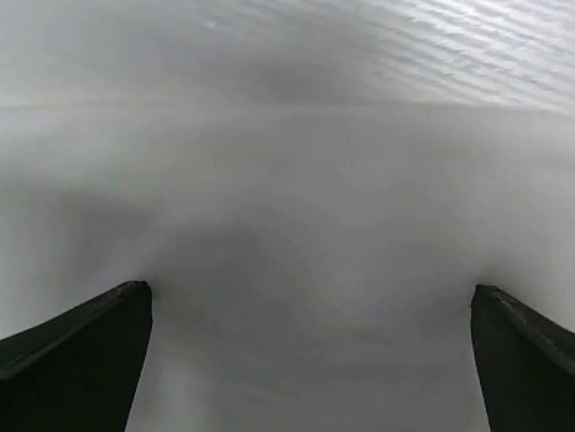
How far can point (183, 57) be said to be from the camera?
5.54 inches

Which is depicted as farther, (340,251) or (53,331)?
(340,251)

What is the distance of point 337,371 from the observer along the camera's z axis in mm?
162

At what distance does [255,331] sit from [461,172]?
0.071 metres

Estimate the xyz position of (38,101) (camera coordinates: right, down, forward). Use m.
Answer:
(-0.061, -0.028, 0.146)

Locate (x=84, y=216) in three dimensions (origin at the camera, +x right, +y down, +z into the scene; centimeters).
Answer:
(-5.3, 0.0, 15.4)

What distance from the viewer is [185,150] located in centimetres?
14.7

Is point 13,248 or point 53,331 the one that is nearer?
point 53,331

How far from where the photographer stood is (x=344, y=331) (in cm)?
15.9

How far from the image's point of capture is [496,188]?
14.4 cm

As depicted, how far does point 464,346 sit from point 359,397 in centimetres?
3.4

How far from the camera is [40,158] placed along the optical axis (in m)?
0.150

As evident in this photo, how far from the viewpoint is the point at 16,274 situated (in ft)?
0.526

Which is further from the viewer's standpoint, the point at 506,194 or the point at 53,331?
the point at 506,194

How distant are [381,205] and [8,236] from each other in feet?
0.325

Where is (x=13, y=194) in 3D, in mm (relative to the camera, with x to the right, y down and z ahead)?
(-71, -6, 154)

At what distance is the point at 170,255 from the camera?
15.6 cm

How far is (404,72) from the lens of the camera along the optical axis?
0.138 m

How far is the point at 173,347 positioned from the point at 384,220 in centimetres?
6.9

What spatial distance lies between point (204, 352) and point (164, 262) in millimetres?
28

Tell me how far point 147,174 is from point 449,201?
0.078 meters
